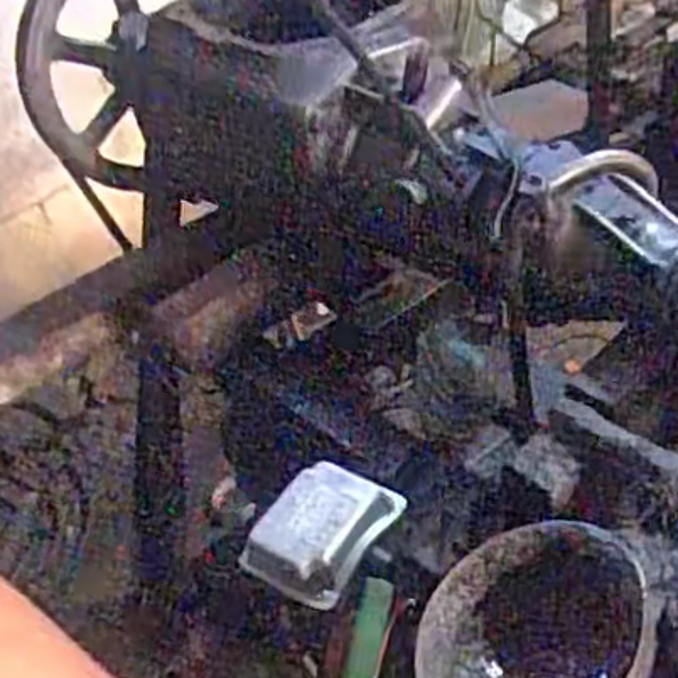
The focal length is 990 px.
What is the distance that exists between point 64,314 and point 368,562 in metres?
0.384

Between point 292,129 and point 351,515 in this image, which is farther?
point 292,129

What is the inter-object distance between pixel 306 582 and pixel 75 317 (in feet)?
1.196

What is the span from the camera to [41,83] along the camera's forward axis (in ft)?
3.127

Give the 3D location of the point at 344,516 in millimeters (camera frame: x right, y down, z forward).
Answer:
(4, 108, 598)

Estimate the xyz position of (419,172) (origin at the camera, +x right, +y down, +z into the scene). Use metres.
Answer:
(0.057, -0.115, 0.694)

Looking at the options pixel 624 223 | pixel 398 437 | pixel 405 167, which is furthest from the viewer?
pixel 398 437

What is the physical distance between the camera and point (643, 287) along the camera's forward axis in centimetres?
60.3

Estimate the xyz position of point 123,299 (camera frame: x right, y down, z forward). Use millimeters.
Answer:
(-175, -31, 848)

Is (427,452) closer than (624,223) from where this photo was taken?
No

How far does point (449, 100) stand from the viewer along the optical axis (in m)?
0.690

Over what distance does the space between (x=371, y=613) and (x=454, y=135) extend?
1.049 ft

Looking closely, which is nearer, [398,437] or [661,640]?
[661,640]

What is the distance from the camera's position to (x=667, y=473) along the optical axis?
0.524m

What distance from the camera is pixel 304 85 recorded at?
72.2 centimetres

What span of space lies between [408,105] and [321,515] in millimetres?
289

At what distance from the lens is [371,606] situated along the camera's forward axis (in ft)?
1.931

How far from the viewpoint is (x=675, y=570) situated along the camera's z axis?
1.628 feet

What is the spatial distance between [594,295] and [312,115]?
242 mm

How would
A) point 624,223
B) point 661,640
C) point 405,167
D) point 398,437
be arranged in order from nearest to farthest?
point 661,640 < point 624,223 < point 405,167 < point 398,437

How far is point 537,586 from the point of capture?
522 millimetres

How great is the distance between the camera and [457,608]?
0.527m

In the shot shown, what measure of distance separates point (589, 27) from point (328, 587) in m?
2.259
